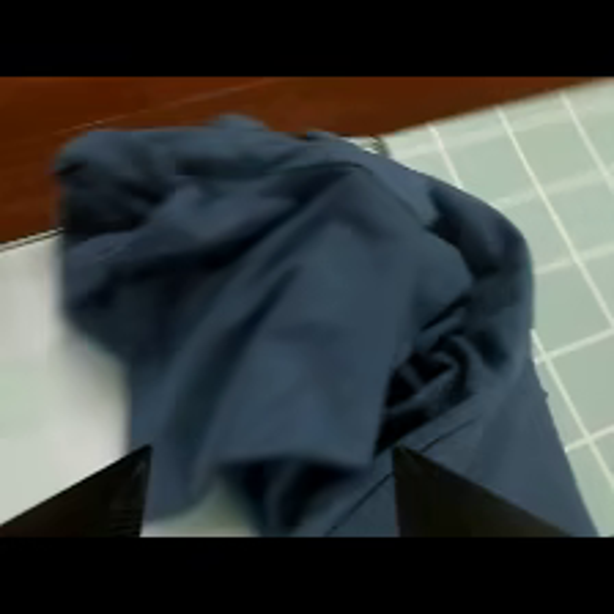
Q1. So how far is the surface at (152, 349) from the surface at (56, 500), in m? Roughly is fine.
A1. 0.19 m.

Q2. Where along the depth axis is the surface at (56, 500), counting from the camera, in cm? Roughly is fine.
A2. 15 cm.

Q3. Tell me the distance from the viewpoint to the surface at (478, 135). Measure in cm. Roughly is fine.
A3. 42 cm.

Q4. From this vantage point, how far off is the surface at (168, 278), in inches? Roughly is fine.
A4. 14 in.

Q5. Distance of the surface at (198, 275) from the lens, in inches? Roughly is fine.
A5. 13 in.

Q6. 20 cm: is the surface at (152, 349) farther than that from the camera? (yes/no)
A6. Yes.

